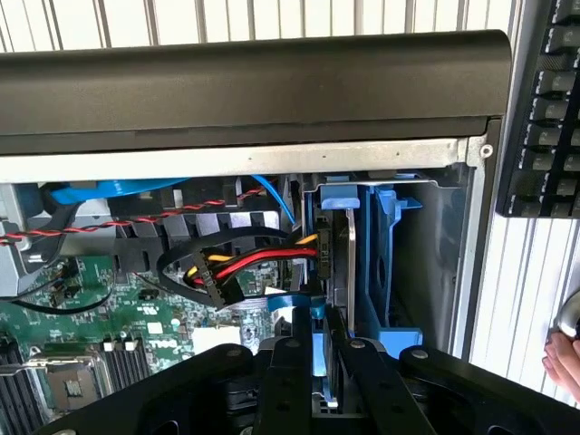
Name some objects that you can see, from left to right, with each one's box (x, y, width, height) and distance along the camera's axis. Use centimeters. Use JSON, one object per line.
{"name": "green motherboard", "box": [0, 256, 275, 117], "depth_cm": 34.0}
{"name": "blue flat cable", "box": [52, 178, 136, 27], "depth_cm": 15.1}
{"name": "blue flat cable", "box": [252, 175, 43, 51], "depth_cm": 19.1}
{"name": "black keyboard", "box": [497, 0, 83, 218], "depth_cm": 28.0}

